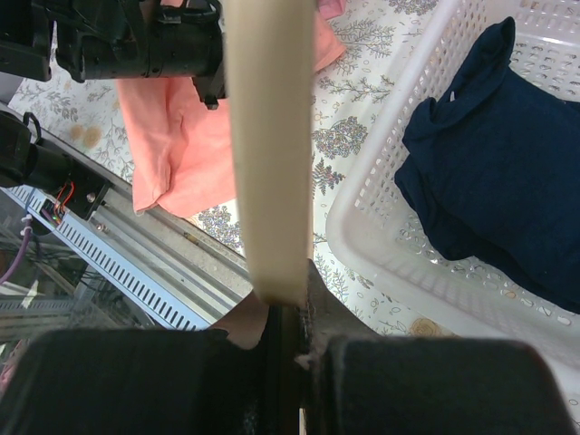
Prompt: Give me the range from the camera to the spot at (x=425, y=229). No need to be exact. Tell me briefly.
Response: That's 35 centimeters.

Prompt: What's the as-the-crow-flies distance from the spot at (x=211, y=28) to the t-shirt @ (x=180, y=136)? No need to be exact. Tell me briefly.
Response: 18 centimeters

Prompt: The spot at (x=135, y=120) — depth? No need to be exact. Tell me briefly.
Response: About 41 centimeters.

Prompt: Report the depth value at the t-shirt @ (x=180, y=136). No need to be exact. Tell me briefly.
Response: Around 46 centimeters.

